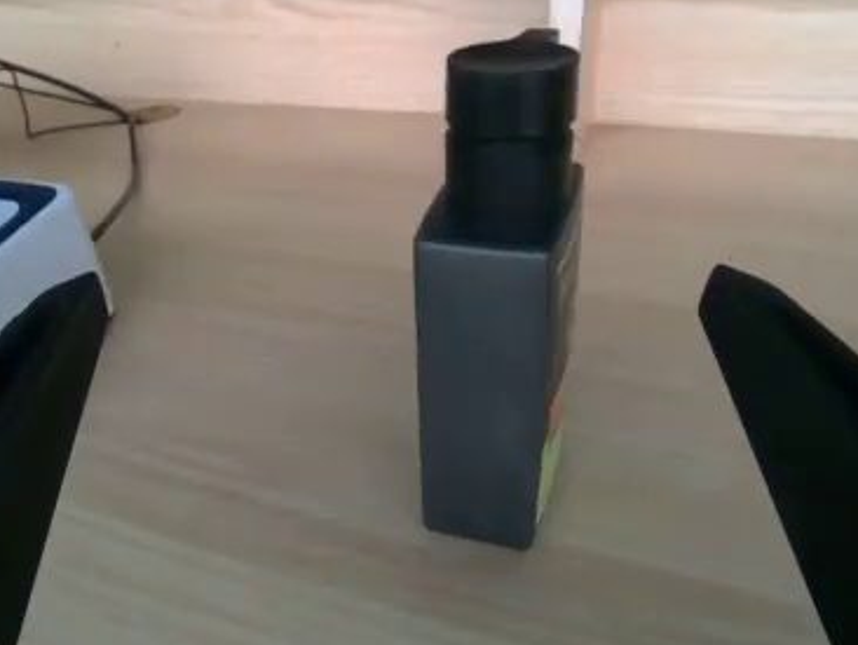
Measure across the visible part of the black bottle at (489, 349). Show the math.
Actual size ≈ 14.2 cm
Edge pixels: (477, 538), (510, 42)
Size in the image = √((510 - 477)² + (538 - 42)²) = 497 px
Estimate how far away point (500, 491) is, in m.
0.22
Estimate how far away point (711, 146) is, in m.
0.48
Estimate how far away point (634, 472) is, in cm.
26.1
